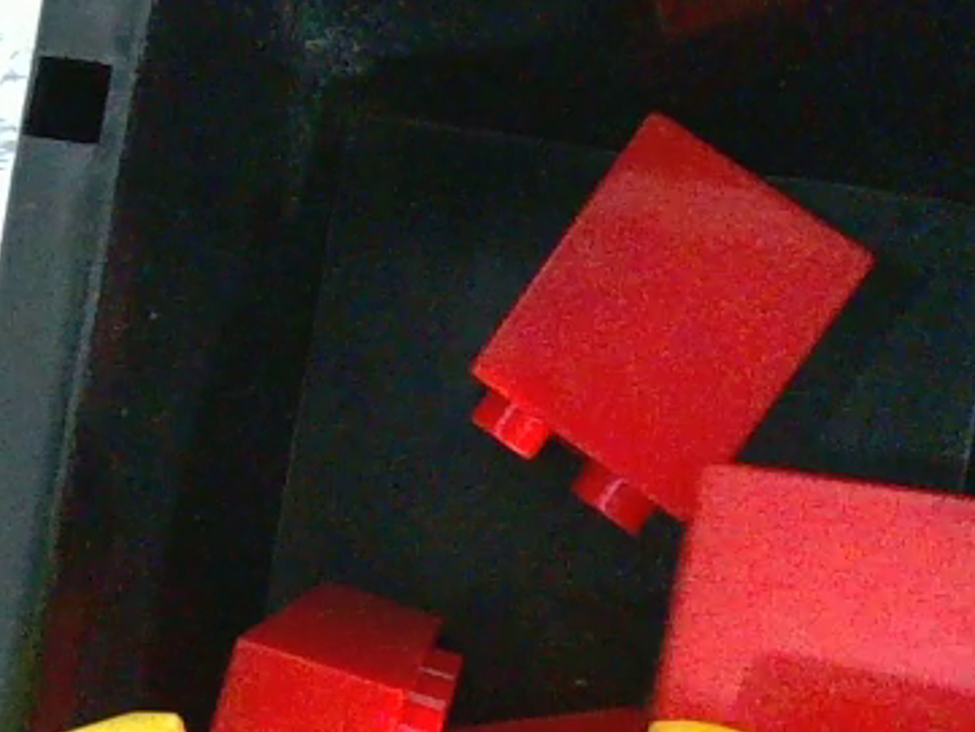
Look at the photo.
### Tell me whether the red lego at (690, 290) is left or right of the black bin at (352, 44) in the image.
right

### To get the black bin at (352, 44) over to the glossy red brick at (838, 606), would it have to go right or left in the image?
right

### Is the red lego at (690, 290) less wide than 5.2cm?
Yes

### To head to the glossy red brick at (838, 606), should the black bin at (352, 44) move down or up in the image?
down

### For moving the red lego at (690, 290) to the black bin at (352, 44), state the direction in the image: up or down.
up

